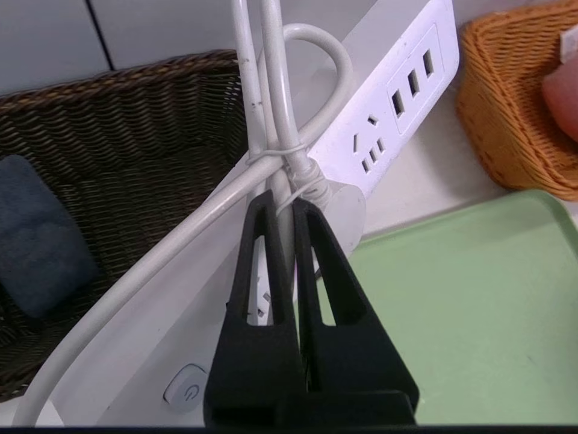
Distance, the tray at (498,313) to the power strip at (391,102)? Roughly is fine.
283 millimeters

Check whether the distance from the camera to the tray at (498,313) exceeds 300 millimeters.
yes

Work out how far the power strip at (391,102) is from the camera's viewpoint. Roughly is fine.
213 millimeters

